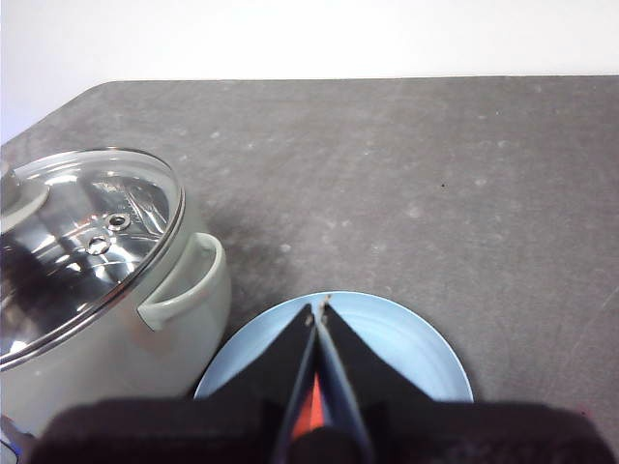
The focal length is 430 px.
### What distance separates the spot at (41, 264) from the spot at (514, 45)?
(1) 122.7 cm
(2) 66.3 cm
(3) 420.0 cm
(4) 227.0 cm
2

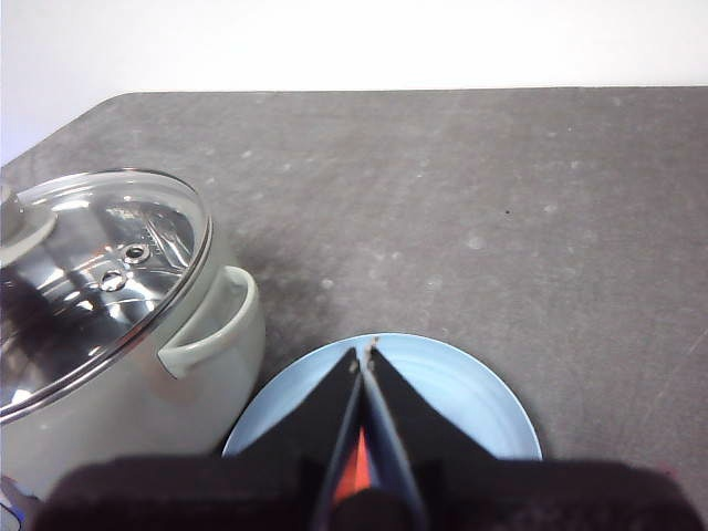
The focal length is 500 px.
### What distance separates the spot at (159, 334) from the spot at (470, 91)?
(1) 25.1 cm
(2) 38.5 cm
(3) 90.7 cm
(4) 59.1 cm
4

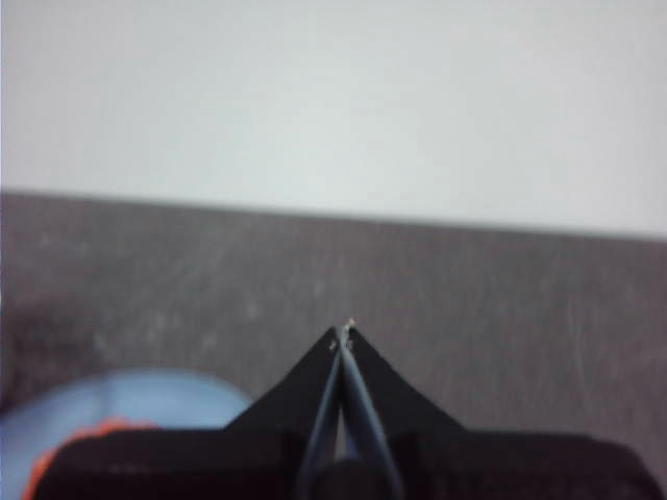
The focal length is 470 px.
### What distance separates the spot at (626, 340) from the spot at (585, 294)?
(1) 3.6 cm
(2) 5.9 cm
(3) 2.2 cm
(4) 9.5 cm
4

